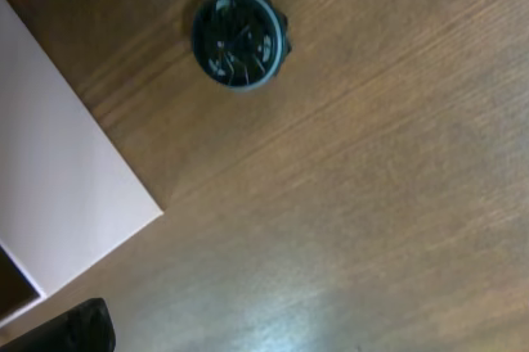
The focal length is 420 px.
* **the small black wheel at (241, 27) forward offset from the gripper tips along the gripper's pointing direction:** 0.16 meters.
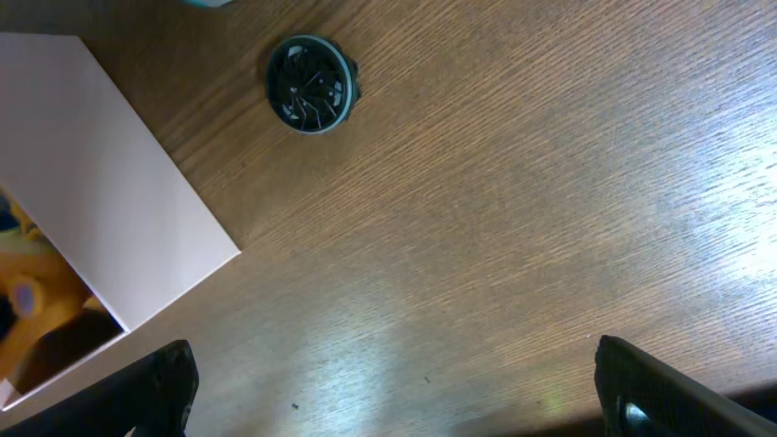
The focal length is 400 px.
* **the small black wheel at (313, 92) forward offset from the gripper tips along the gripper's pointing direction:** 0.16 meters.
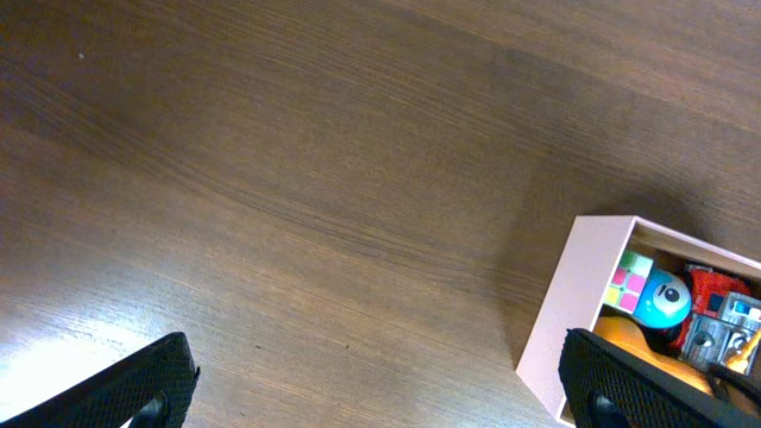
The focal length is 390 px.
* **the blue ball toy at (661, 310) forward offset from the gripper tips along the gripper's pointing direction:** 0.22 meters.
